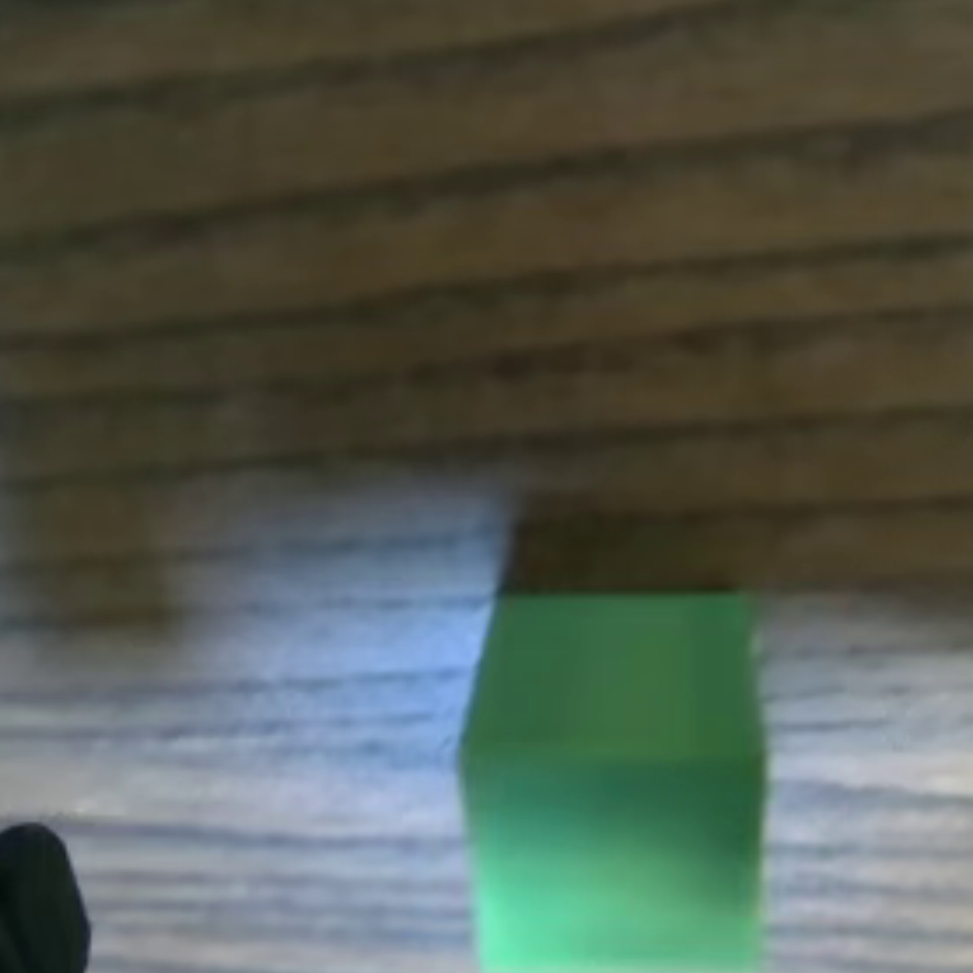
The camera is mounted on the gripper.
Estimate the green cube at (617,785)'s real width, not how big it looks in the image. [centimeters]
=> 2.6cm
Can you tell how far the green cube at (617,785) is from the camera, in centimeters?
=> 9.7cm
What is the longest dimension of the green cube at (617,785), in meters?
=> 0.037m
